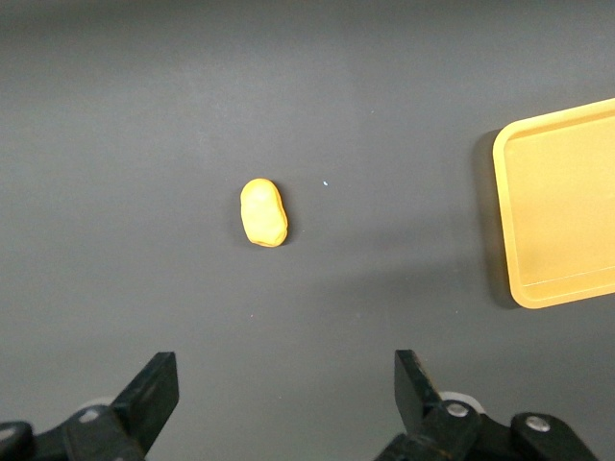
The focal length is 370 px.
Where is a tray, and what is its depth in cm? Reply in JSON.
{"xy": [562, 206], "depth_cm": 51.9}
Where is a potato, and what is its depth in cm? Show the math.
Position in the image: (264, 212)
Edges: (253, 179), (272, 247)
Size in the image = sqrt((272 - 253)^2 + (247 - 179)^2) = 71 px
True size ≈ 9.3 cm
Depth = focal length * true size / size in the image = 370 * 9.3 / 71 = 48.5 cm
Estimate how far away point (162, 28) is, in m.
0.479
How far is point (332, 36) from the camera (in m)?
0.479
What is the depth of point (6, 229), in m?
0.533
